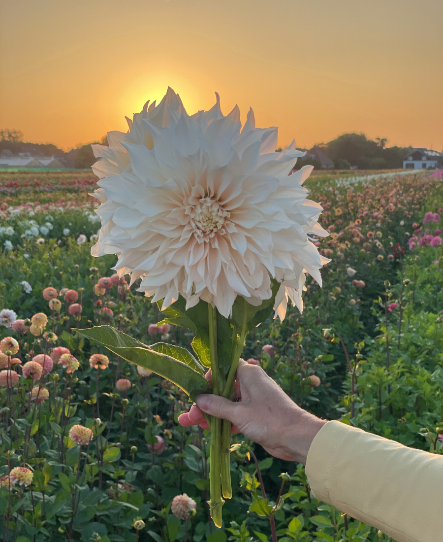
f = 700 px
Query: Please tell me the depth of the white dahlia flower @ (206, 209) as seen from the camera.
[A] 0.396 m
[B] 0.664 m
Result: [B] 0.664 m
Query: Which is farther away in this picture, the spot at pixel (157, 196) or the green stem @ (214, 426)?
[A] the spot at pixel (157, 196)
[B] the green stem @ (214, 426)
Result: [B] the green stem @ (214, 426)
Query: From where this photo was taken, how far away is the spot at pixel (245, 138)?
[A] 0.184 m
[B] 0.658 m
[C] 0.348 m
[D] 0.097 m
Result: [B] 0.658 m
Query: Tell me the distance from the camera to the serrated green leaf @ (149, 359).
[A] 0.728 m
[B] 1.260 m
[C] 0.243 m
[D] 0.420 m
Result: [A] 0.728 m
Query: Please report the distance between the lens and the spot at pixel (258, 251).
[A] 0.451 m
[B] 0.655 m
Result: [B] 0.655 m
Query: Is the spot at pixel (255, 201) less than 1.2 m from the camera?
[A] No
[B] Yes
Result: [B] Yes
